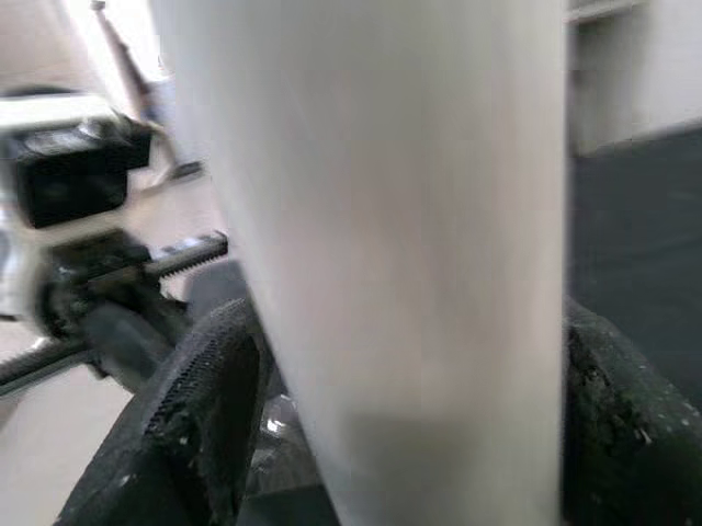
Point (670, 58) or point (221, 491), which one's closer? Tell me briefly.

Point (221, 491) is closer to the camera.

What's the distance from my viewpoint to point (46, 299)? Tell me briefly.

It's roughly 182 mm from the lens.

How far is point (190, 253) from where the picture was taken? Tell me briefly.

About 223 mm from the camera.

